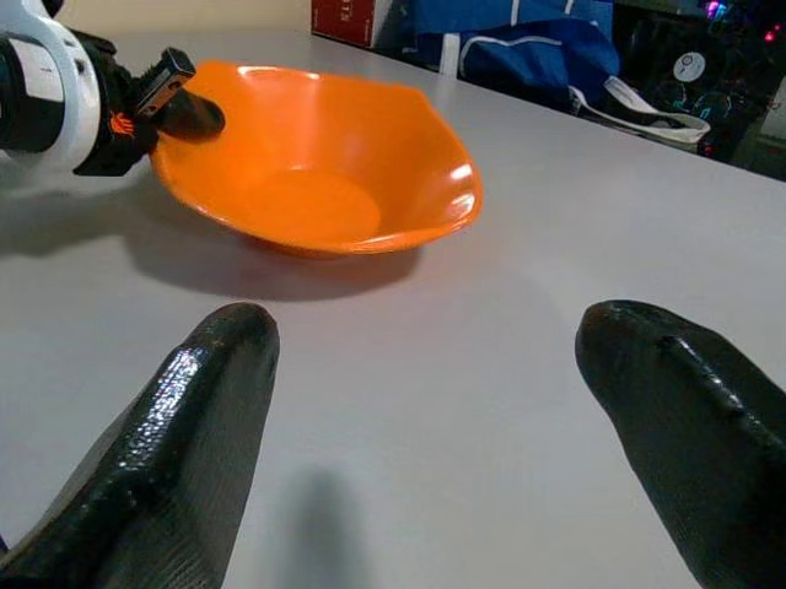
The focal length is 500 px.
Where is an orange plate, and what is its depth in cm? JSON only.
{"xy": [326, 165], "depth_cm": 37.0}
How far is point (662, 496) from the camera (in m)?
0.078
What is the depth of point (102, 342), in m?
0.216
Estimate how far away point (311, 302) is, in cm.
25.9
